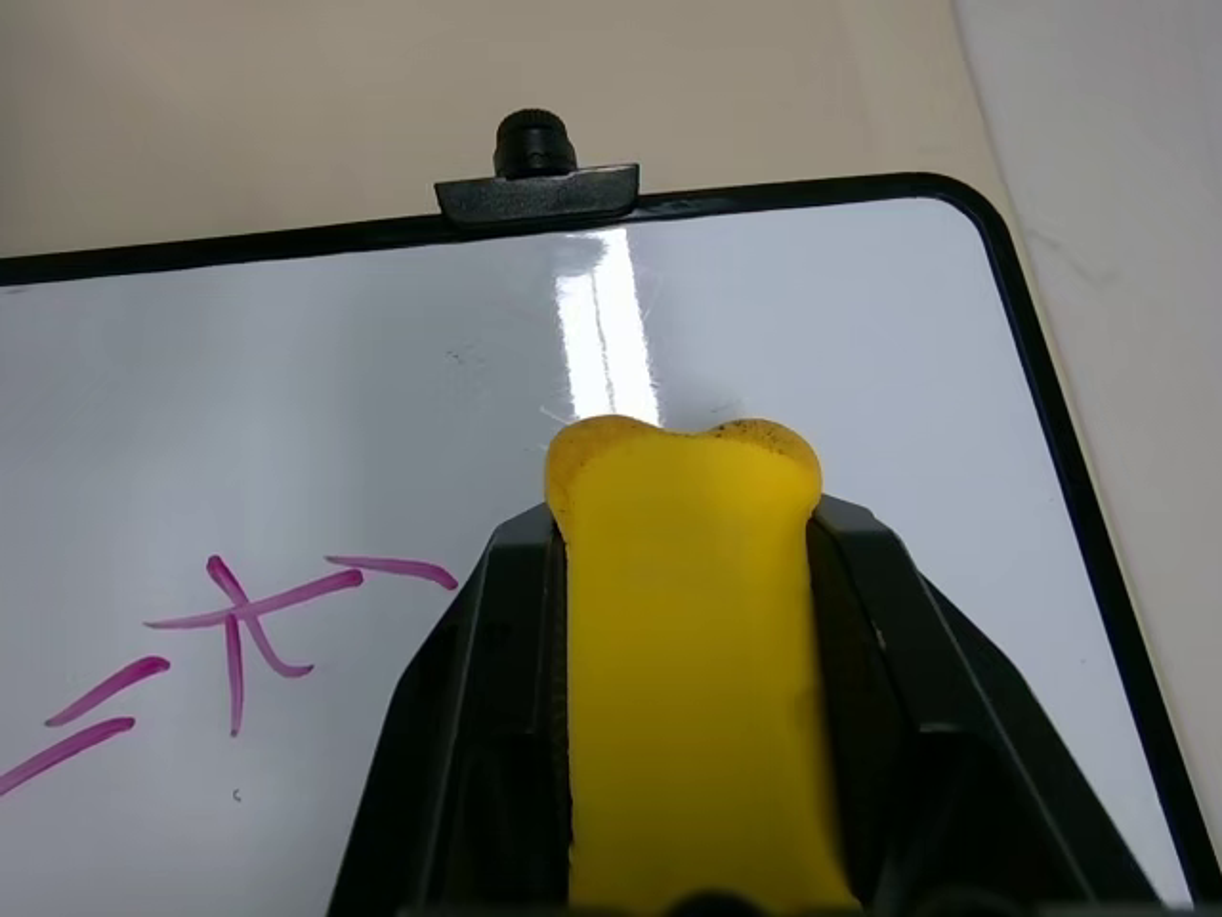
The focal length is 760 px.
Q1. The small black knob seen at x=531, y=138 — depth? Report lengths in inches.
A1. Somewhere near 4.6 in.

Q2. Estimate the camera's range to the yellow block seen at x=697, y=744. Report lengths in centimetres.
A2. It's roughly 7.0 cm from the lens.

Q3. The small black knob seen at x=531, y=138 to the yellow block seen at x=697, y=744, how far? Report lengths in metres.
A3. 0.092 m

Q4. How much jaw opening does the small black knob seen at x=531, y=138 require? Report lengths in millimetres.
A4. Something like 11 mm.

